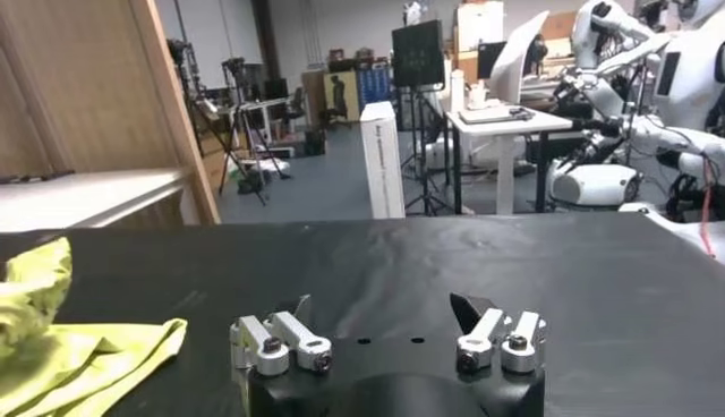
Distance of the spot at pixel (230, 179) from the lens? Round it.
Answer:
4.4 m
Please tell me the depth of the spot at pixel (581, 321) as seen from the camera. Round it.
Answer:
0.4 m
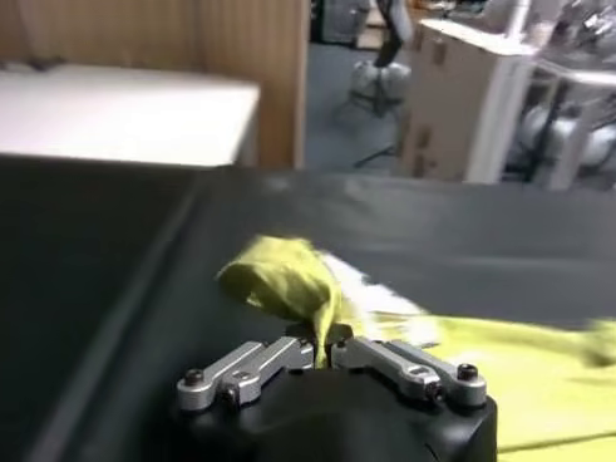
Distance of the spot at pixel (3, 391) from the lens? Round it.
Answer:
0.3 m
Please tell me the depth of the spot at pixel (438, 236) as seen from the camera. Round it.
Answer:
0.5 m
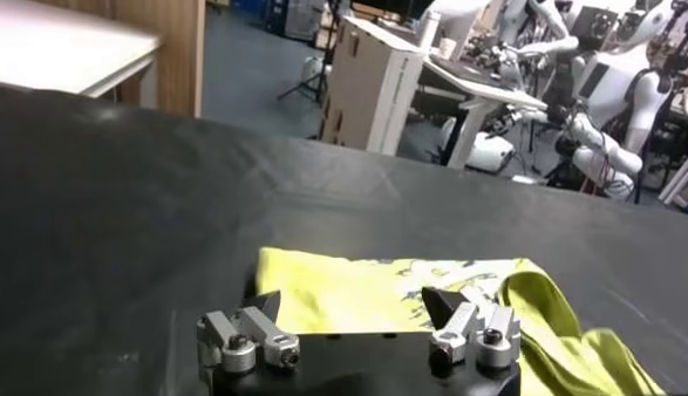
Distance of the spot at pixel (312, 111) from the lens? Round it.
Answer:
3.3 m
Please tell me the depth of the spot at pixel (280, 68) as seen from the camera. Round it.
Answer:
4.2 m
